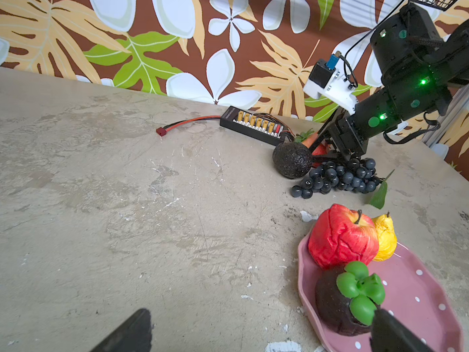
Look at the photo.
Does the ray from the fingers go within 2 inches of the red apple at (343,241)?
no
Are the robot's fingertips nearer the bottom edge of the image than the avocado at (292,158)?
yes
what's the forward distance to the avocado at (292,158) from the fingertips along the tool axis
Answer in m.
approximately 0.285 metres
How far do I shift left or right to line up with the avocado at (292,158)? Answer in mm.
51 millimetres right
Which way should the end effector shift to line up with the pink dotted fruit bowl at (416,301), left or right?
right
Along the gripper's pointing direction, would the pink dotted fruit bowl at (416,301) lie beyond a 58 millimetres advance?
yes
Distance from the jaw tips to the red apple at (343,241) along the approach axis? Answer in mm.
approximately 126 millimetres
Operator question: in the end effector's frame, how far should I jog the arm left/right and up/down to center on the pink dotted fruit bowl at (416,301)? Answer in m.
0.193 metres right; 0.146 metres down
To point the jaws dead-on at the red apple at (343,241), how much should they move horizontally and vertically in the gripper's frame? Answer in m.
0.086 metres right; 0.056 metres down
